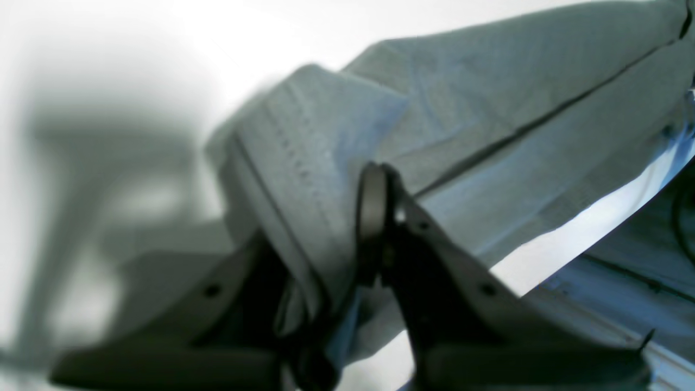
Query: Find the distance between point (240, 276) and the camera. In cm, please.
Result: Looks like 7.1 centimeters.
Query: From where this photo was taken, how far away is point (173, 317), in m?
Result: About 0.058 meters.
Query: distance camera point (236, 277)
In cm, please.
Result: Its depth is about 7.1 centimeters.
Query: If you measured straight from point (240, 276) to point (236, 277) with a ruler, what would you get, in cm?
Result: Looks like 0.1 centimeters.
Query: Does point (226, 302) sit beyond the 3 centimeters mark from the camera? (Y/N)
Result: Y
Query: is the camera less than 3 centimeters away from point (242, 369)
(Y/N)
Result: N
